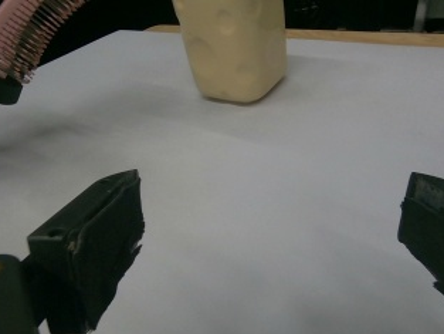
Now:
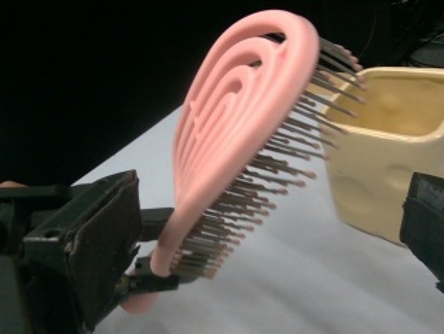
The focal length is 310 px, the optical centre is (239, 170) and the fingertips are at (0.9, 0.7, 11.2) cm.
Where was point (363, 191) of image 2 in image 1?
[207, 48]
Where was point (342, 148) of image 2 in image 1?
[187, 6]
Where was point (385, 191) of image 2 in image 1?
[220, 41]
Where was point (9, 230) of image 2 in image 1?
out of view
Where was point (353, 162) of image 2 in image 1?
[196, 19]
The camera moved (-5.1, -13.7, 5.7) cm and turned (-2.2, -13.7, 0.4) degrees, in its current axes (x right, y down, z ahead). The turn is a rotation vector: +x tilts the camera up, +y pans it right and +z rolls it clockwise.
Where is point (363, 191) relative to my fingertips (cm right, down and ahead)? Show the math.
Same point in image 1: (207, 48)
Lens distortion: small
With the camera's turn undone = (207, 48) rotated by (2.2, 13.7, -0.4) degrees = (281, 33)
Shift in y = 33 - 191 = -158 px
Pixels from centre = 33 - 170 = -137 px
Depth = (focal length * move down - pixels from centre * move ahead) / shift = (310 * (-13.7) - (-137) * 5.7) / (-158) = (-4247 - (-780.9)) / (-158) = -3466.1 / (-158) = 21.9 cm
Right of the camera = (x - centre x) * depth / focal length = (363 - 239) * 21.9 / 310 = 8.8 cm
Down from the camera = (y - centre y) * depth / focal length = (191 - 170) * 21.9 / 310 = 1.5 cm
From the fingertips = (right, down, depth) - fingertips = (8.8, 1.5, 21.9) - (0.9, 0.7, 11.2) = (7.9, 0.8, 10.7) cm
Would closing now pinch that exact spot? no
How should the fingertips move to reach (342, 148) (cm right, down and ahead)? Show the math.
Same point in image 1: (187, 6)
Lens distortion: small
With the camera's turn undone = (187, 6) rotated by (2.2, 13.7, -0.4) degrees = (260, -7)
Shift in y = -7 - 148 = -155 px
Pixels from centre = -7 - 170 = -177 px
Depth = (focal length * move down - pixels from centre * move ahead) / shift = (310 * (-13.7) - (-177) * 5.7) / (-155) = (-4247 - (-1008.9)) / (-155) = -3238.1 / (-155) = 20.9 cm
Right of the camera = (x - centre x) * depth / focal length = (342 - 239) * 20.9 / 310 = 6.9 cm
Down from the camera = (y - centre y) * depth / focal length = (148 - 170) * 20.9 / 310 = -1.5 cm
From the fingertips = (right, down, depth) - fingertips = (6.9, -1.5, 20.9) - (0.9, 0.7, 11.2) = (6.0, -2.2, 9.7) cm
Would closing now pinch that exact spot? no
